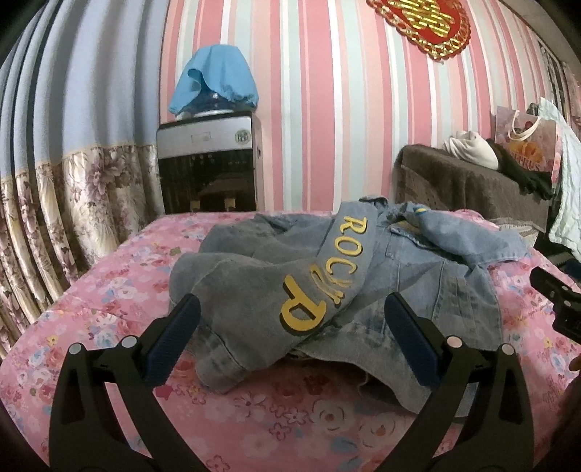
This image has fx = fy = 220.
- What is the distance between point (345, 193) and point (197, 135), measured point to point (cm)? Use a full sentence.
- The actual distance between point (345, 193) and point (197, 135) is close to 71.2 cm.
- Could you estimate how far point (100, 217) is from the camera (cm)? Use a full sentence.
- Relative to the camera, point (100, 217) sits at a depth of 46.4 cm.
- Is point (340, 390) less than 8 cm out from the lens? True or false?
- false
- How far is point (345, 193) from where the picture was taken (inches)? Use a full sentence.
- The distance between the lens and point (345, 193) is 41.3 in.
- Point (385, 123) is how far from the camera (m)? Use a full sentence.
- Point (385, 123) lies at roughly 0.908 m from the camera.
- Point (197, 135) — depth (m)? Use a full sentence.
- Point (197, 135) lies at roughly 0.639 m from the camera.
